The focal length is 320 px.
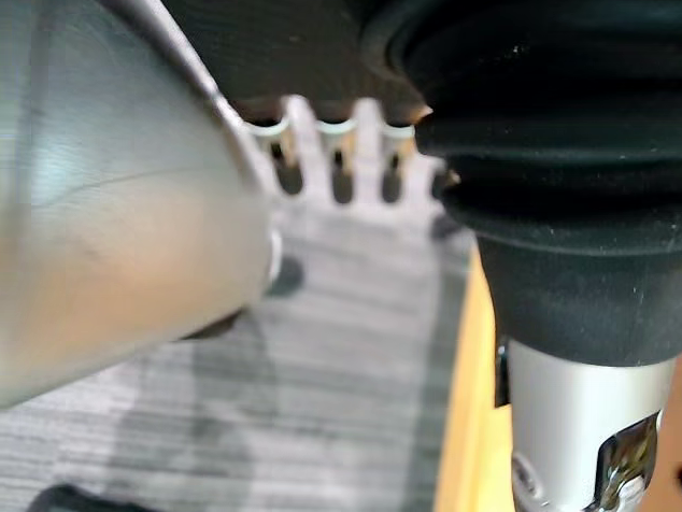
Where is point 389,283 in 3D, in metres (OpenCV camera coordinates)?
(0.087, 0.048, 0.559)

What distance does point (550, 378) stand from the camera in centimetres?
6.5

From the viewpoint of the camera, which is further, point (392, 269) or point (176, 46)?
point (392, 269)

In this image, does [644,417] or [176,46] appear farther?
[176,46]

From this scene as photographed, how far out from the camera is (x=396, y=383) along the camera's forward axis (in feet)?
1.751

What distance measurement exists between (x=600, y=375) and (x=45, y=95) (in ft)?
0.411

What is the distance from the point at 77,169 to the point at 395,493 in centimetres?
60.3

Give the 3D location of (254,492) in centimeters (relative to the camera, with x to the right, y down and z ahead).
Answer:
(-12.2, 33.5, 45.5)

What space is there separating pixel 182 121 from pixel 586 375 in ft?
0.410

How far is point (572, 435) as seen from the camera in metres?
0.064

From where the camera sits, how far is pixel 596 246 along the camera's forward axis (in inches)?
2.02

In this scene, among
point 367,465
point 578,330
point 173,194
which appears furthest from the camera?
point 367,465

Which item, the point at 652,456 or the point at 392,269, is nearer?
the point at 652,456

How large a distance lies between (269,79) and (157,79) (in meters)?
0.032

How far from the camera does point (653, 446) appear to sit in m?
0.063

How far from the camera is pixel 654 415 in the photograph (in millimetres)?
60

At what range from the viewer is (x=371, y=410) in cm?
51.6

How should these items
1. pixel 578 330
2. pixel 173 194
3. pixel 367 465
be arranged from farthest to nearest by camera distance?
pixel 367 465 > pixel 173 194 > pixel 578 330

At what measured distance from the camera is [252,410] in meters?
0.472

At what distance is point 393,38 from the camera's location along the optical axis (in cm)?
6.9

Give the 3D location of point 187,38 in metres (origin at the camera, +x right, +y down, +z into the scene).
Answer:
(-0.036, -0.051, 0.078)

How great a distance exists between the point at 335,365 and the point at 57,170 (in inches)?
19.13

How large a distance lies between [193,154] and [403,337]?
49.9 cm
